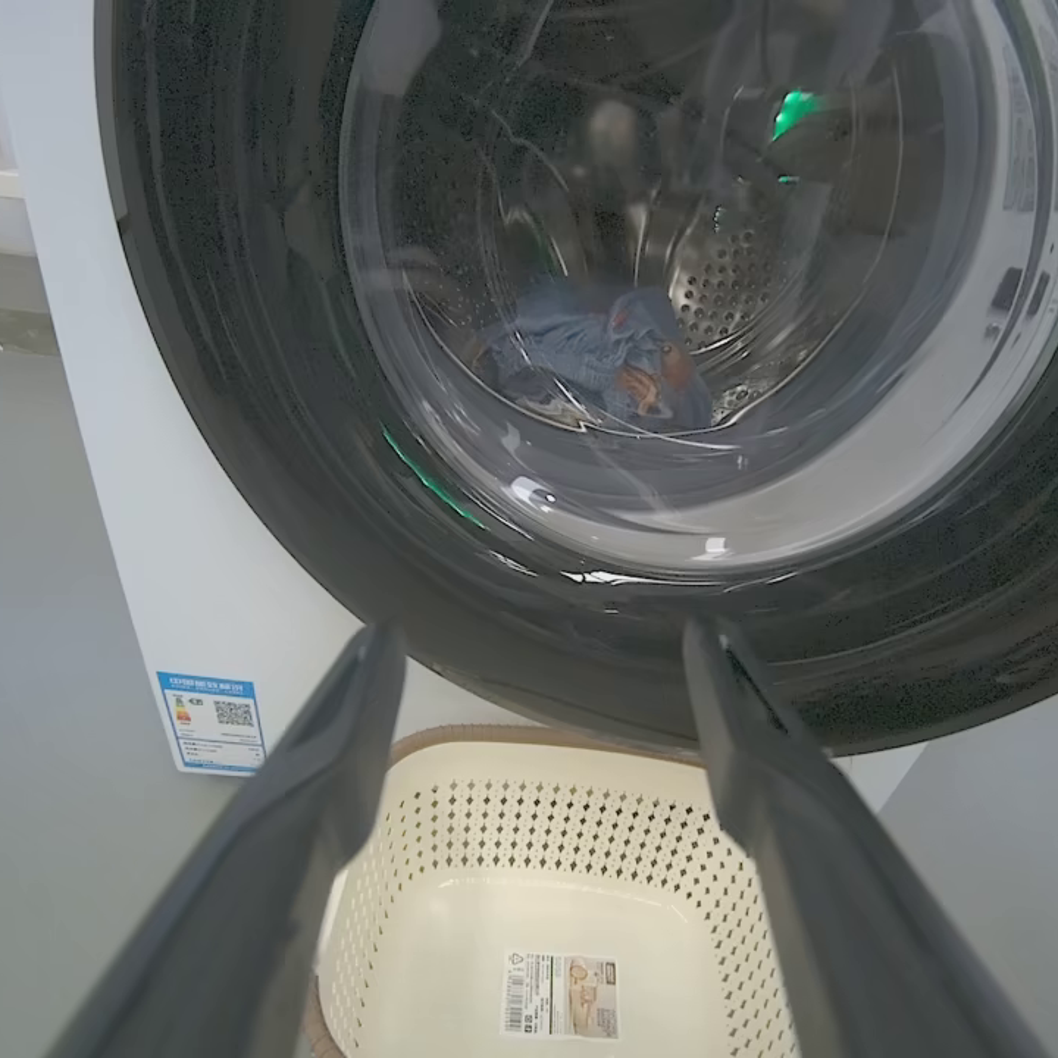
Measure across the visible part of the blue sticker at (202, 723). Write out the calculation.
True span ≈ 6.4 cm
Opposite edges: (167, 720), (261, 728)
Span in pixels = √((261 - 167)² + (728 - 720)²) = 94 px
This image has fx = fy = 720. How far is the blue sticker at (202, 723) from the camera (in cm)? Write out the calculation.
Depth = focal length · true span / span in pixels = 720 · 6.4 / 94 = 49.0 cm
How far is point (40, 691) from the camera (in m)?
0.574
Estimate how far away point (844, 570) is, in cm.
35.0
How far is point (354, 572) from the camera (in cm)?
36.5
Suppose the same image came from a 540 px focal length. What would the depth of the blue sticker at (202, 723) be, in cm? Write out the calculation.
Depth = focal length · true span / span in pixels = 540 · 6.4 / 94 = 36.8 cm
